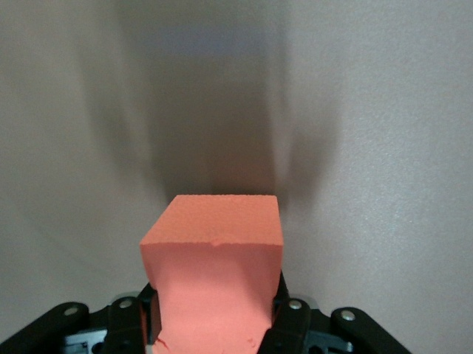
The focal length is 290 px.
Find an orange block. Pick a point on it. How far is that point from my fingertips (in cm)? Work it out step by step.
Where the fingertips would meet: pixel (220, 288), depth ≈ 16.4 cm
Orange block: pixel (212, 250), depth ≈ 11.5 cm
Ahead = object depth - fingertip depth = 11.5 - 16.4 = -4.9 cm
Right of the fingertips ≈ 0.0 cm
Down from the fingertips ≈ -3.4 cm
Straight-line distance = √(ahead² + right² + down²) = √((-4.9)² + 0.0² + (-3.4)²) = 6.0 cm
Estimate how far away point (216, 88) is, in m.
0.155
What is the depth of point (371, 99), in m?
0.140
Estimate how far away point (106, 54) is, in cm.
16.1
